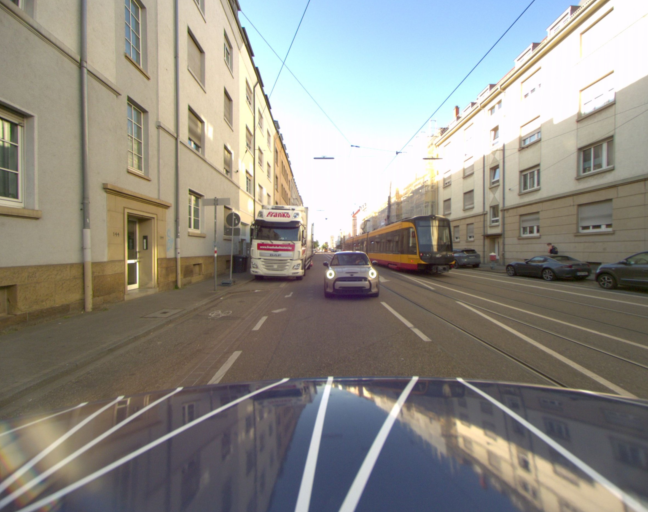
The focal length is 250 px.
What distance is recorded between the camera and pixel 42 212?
490cm

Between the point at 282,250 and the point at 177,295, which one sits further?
the point at 282,250

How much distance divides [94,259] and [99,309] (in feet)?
3.84

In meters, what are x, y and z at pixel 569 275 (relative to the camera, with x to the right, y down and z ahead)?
(11.17, 0.88, 11.09)

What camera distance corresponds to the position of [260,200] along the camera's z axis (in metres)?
23.0

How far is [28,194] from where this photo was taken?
468 cm

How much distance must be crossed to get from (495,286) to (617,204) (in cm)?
820

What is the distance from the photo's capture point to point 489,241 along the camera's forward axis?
21446 millimetres

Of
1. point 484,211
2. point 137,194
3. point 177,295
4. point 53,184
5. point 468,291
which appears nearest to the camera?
point 53,184

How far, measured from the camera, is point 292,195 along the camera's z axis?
4816 cm

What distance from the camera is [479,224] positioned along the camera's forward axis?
74.3 ft

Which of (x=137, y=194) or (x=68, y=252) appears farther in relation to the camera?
(x=137, y=194)

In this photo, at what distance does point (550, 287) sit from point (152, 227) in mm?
15782

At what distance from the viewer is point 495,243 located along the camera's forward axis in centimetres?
2124

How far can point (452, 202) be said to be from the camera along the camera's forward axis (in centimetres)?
2738

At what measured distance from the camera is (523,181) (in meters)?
17.9

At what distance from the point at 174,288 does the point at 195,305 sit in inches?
101

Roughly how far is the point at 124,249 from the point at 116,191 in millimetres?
1525

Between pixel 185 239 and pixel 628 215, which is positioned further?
pixel 628 215

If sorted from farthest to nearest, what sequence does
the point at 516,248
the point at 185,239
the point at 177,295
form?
1. the point at 516,248
2. the point at 185,239
3. the point at 177,295

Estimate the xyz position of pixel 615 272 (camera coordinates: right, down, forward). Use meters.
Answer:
(10.86, 0.62, 9.04)

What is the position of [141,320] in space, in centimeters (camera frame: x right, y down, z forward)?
(-407, 142, 575)

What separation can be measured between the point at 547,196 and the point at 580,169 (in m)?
2.28
